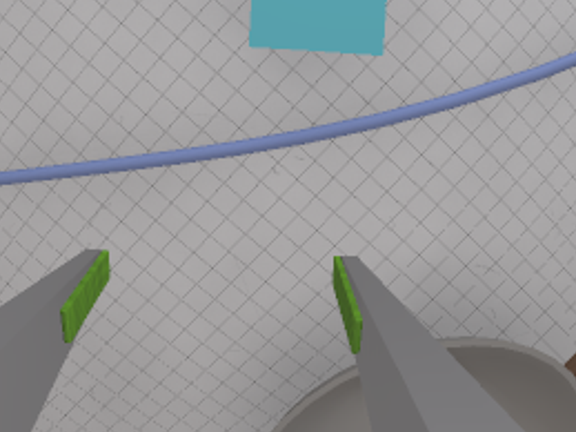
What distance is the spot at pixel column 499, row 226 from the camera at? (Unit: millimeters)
231 mm from the camera.
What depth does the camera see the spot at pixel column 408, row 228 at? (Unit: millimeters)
It's about 229 mm away.
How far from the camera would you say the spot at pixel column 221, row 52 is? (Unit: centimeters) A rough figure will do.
Somewhere near 20 cm.
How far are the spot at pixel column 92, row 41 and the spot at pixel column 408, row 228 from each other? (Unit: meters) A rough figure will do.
Best guess: 0.15 m.
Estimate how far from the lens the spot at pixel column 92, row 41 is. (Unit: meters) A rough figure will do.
It's roughly 0.20 m from the lens.
